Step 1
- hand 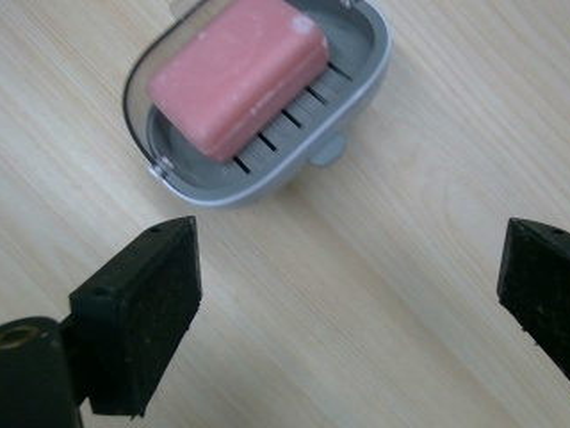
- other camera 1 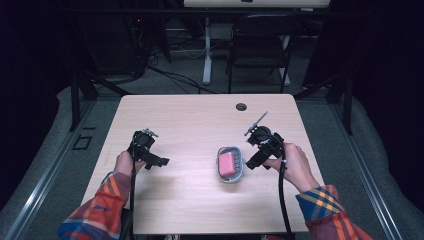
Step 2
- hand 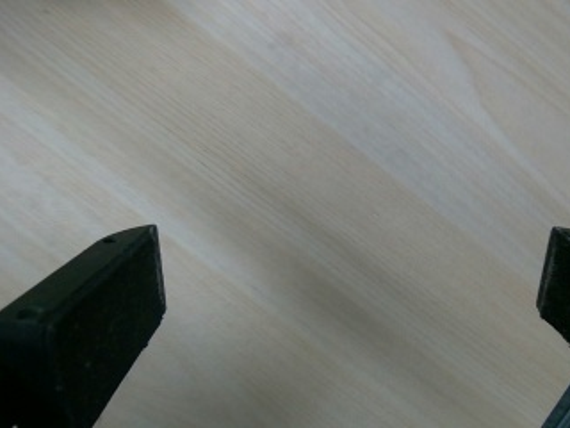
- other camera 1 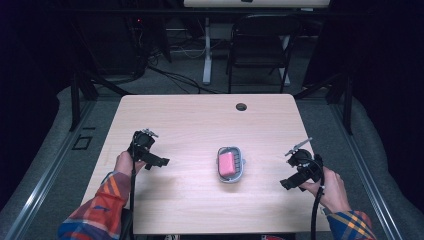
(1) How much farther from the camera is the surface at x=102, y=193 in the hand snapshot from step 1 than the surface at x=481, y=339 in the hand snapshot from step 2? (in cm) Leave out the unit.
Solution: 6.2
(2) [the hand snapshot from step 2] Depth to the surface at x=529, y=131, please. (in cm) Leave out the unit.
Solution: 17.2
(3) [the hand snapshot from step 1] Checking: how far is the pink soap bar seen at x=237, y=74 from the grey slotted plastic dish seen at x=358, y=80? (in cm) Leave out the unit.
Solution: 5.9
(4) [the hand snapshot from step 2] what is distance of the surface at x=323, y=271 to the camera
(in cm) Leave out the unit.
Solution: 17.1
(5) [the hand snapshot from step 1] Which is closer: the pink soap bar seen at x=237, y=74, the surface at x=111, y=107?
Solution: pink soap bar seen at x=237, y=74
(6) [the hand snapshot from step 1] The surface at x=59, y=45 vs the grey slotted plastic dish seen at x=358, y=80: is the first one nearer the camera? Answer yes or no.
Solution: no
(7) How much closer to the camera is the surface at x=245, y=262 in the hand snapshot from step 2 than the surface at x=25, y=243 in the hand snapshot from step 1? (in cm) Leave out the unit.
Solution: 6.1
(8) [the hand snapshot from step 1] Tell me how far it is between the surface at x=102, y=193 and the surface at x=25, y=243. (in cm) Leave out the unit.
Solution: 5.1
